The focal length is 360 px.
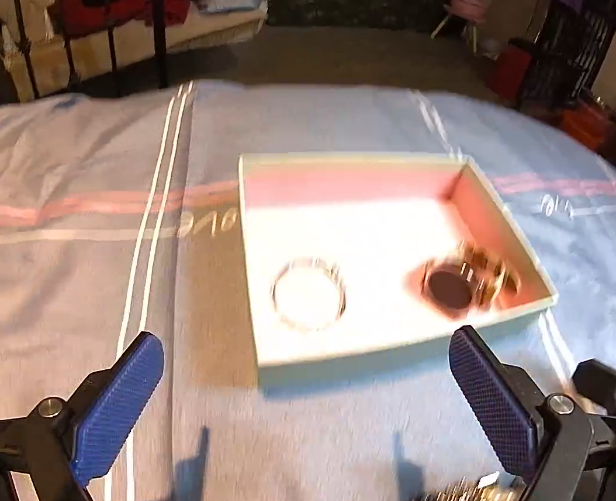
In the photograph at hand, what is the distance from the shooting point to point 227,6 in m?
1.150

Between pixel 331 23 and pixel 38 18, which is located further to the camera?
pixel 331 23

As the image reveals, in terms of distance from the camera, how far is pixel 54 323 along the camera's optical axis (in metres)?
0.211

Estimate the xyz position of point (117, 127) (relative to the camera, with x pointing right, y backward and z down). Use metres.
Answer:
(-0.223, -0.359, -0.140)

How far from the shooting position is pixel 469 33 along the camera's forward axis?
2380mm

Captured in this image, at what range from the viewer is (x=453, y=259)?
26.0 cm

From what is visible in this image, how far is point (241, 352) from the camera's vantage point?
0.215m

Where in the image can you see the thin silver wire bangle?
(308, 293)

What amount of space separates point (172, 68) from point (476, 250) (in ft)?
5.888

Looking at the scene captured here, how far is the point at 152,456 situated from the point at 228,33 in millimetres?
1456

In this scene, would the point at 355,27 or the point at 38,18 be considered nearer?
the point at 38,18

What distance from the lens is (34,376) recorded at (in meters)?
0.181

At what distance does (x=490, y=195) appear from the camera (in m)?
0.265

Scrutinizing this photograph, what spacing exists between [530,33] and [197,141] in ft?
9.871

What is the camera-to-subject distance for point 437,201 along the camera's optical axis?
32.4cm

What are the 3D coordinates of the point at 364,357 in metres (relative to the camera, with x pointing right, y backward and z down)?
(0.030, -0.184, 0.057)

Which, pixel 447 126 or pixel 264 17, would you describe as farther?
pixel 264 17

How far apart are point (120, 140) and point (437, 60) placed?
2.333 m
